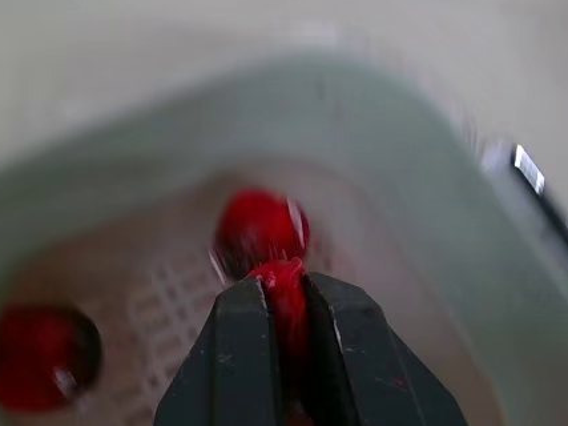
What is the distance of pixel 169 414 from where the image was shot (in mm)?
60

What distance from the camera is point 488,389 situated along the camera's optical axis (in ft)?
0.556

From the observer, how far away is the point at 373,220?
18.6 centimetres

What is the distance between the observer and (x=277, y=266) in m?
0.093

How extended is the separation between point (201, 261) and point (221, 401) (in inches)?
4.70

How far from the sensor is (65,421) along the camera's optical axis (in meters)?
0.149

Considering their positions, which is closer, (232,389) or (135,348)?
(232,389)

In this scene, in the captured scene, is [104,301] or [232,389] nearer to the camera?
[232,389]

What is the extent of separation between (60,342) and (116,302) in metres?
0.024

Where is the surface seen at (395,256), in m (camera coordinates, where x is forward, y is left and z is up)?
(0.184, -0.038, -0.015)

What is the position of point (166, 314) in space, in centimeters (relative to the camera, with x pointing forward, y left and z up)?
(17.0, 3.9, -3.4)

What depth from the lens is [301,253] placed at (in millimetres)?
145

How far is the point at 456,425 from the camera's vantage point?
0.061m

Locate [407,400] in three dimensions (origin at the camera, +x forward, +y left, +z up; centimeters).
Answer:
(6.2, -1.5, -2.2)

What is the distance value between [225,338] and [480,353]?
0.127 metres

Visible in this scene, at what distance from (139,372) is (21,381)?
3.5 centimetres

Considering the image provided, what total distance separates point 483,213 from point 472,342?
0.142ft

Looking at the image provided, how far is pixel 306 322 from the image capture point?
3.24 inches

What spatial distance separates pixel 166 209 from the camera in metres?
0.178

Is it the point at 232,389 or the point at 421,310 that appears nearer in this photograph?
the point at 232,389
